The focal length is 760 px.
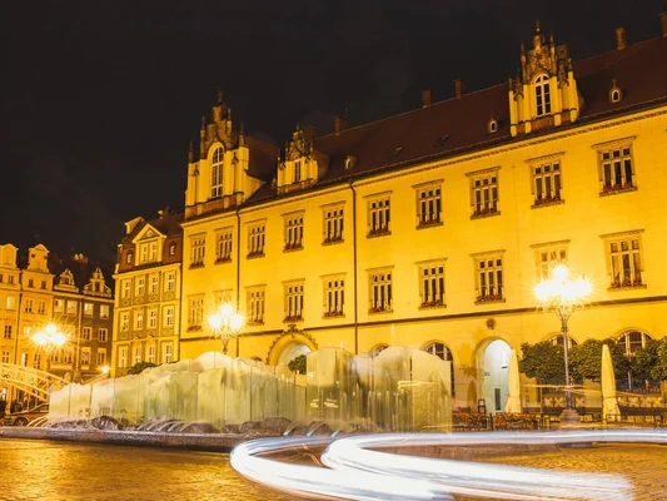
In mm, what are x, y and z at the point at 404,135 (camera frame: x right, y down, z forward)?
(4235, -6797, 44814)

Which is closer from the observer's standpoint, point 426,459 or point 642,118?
point 426,459

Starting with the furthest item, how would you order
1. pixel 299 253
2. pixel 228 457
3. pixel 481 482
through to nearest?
pixel 299 253 → pixel 228 457 → pixel 481 482

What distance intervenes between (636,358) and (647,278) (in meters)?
3.87

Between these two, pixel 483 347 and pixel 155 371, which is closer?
pixel 155 371

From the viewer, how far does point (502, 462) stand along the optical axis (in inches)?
652

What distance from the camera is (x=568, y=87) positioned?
35392 millimetres

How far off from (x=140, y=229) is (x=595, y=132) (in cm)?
3743

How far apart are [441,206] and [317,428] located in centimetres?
1864

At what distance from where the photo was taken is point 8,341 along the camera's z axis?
7174cm

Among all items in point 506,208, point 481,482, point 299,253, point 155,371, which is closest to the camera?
point 481,482

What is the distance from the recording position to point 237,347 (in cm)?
4735

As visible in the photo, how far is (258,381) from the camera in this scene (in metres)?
27.4

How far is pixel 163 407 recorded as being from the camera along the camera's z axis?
28950 millimetres

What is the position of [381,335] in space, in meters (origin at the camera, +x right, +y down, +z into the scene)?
(2.53, 4.50, 40.22)

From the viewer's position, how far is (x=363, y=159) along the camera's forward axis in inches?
1776

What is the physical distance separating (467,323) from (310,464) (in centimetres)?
2336

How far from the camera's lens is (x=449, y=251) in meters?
38.3

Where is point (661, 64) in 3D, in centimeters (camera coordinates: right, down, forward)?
(1554, -881, 3560)

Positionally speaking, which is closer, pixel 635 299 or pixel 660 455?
pixel 660 455

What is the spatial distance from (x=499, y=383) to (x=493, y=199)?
970 cm

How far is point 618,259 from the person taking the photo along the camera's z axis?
32.7 meters

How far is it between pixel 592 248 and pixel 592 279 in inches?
56.5
